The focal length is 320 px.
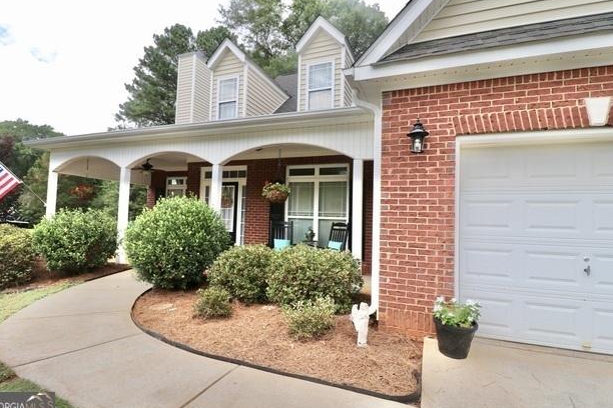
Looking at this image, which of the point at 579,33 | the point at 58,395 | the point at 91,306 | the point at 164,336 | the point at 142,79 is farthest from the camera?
the point at 142,79

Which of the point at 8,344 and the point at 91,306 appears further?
the point at 91,306

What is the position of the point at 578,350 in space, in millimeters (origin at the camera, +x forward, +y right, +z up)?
(3474, 2942, -1588)

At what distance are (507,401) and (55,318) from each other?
18.1 ft

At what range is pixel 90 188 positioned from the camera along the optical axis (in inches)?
496

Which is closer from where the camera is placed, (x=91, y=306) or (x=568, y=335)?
(x=568, y=335)

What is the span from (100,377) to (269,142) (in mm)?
5110

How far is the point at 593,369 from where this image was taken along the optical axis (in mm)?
3075

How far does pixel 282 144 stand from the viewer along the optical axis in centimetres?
690

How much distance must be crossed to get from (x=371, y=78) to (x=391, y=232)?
1959 millimetres

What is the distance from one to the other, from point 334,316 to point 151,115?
2482cm

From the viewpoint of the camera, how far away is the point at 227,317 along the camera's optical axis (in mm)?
4524

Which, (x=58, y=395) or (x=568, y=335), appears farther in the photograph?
(x=568, y=335)

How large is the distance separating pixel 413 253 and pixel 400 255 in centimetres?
16

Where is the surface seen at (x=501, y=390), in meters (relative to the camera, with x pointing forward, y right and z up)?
(2.70, 1.64, -1.57)

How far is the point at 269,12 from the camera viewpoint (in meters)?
20.5

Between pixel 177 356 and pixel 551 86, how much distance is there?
4948 mm

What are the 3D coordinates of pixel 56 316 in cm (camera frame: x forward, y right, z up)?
(456, -361, -163)

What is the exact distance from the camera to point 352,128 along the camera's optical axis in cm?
612

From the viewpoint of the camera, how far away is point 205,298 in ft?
14.8

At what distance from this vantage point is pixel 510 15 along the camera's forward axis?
3.87m

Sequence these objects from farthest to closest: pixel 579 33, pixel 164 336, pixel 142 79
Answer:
1. pixel 142 79
2. pixel 164 336
3. pixel 579 33

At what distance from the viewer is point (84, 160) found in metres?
10.00
